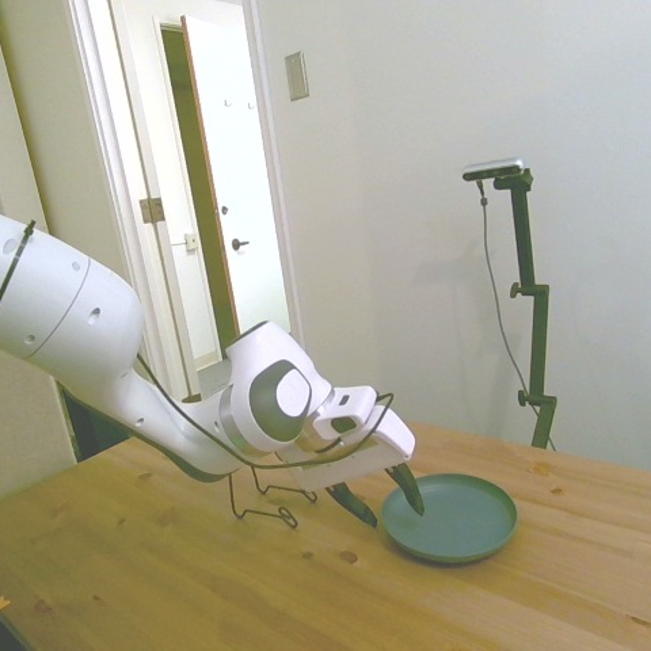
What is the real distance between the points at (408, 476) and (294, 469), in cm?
16.3
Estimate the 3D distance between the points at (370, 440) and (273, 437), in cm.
15.8
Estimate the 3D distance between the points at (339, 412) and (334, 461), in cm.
9.7
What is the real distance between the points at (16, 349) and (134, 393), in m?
0.159
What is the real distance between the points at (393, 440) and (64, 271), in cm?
42.4
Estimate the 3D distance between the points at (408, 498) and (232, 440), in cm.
27.4
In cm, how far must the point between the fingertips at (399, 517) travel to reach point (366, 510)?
4.9
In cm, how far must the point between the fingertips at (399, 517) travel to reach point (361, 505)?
5.7
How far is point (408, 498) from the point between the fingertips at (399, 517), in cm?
5.9
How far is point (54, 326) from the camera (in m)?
0.451
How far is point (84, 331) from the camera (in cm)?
45.7
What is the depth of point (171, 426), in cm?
62.4
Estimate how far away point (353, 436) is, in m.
0.684
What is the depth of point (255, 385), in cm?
59.7
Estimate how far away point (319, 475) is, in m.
0.759
